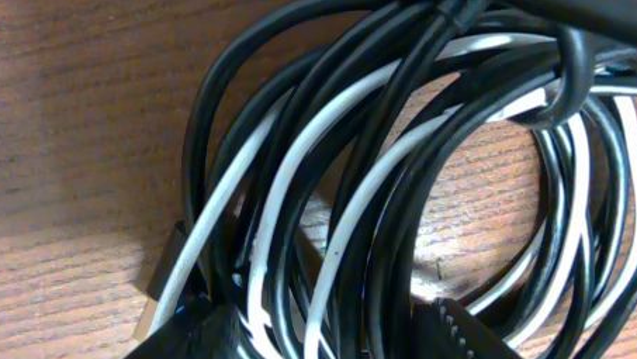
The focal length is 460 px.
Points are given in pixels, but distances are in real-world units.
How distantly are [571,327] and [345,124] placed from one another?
8.7 cm

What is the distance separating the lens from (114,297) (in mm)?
114

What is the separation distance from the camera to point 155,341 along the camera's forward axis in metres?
0.073

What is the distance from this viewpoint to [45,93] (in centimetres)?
9.7

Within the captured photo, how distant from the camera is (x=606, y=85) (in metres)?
0.096

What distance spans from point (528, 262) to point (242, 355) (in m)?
0.080

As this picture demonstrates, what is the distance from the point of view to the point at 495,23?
0.299 ft

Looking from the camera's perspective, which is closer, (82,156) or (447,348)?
(447,348)

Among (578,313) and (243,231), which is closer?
(243,231)

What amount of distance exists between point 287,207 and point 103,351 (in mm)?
65

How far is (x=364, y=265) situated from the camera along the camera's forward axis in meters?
0.100

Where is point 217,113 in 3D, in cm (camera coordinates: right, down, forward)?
(-2.3, -1.5, 10.4)

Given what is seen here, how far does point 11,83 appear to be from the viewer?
96 mm

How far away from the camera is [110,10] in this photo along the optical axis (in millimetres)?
95

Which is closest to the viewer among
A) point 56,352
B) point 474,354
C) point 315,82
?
point 474,354

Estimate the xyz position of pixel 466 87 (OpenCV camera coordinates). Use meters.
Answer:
(0.030, -0.018, 0.091)

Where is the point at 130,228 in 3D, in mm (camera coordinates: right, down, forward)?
(-45, 12, 109)

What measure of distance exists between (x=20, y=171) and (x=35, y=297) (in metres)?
0.032

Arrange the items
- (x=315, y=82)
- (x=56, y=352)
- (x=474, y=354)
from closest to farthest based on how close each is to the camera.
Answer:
1. (x=474, y=354)
2. (x=315, y=82)
3. (x=56, y=352)

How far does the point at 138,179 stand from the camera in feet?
0.349

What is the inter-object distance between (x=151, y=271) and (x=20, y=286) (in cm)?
3.0

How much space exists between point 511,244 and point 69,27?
4.82 inches
